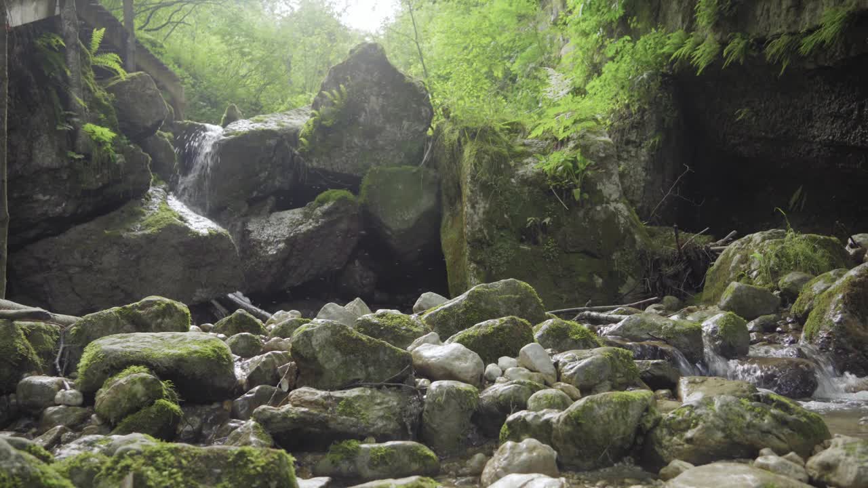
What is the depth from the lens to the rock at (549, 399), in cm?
334.6
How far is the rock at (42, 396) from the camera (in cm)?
340.4
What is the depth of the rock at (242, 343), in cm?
435.2
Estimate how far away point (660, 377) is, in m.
4.250
